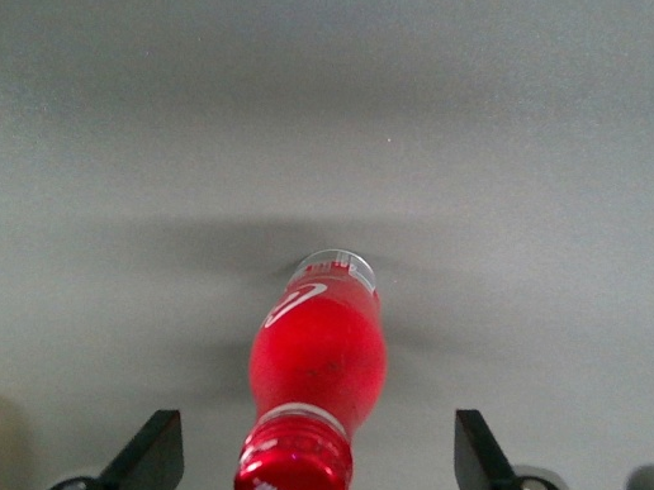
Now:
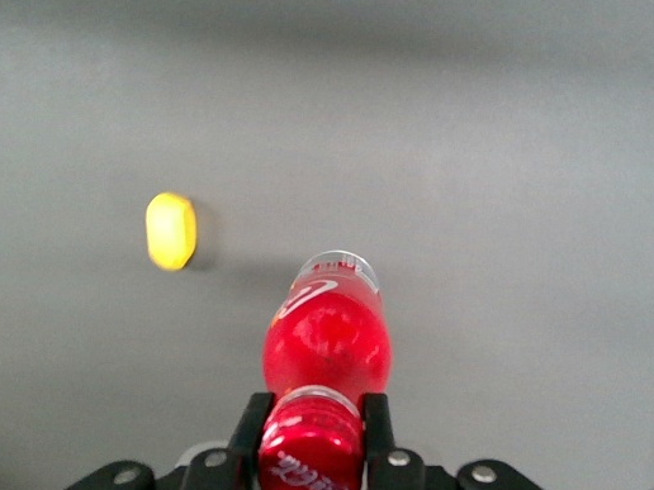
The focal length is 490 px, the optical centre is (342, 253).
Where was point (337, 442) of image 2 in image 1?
moved
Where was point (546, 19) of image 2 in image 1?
[575, 16]
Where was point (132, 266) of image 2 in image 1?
out of view
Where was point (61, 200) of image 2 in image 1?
out of view
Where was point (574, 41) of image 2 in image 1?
[631, 52]
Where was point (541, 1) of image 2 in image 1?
out of view
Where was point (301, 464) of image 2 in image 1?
moved
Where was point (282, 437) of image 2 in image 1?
moved
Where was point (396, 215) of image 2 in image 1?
hidden
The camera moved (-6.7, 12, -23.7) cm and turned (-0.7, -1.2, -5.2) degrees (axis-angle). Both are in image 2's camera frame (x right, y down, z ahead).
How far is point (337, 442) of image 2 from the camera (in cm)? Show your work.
In image 1: it moved, so can't triangulate
Depth ~ 11.3 cm
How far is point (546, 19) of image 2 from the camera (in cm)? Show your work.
In image 1: (575, 16)
Lens distortion: small
Without the rotation = (575, 16) rotated by (0.7, 1.2, 5.2) degrees = (610, 29)
Disparity in x = 610 - 546 = 64 px
Pixels from centre = 610 - 342 = 268 px
Depth = (focal length * move right - pixels from centre * move ahead) / disparity = (490 * (-6.7) - 268 * (-23.7)) / 64 = (-3283 - (-6351.6)) / 64 = 3068.6 / 64 = 47.9 cm
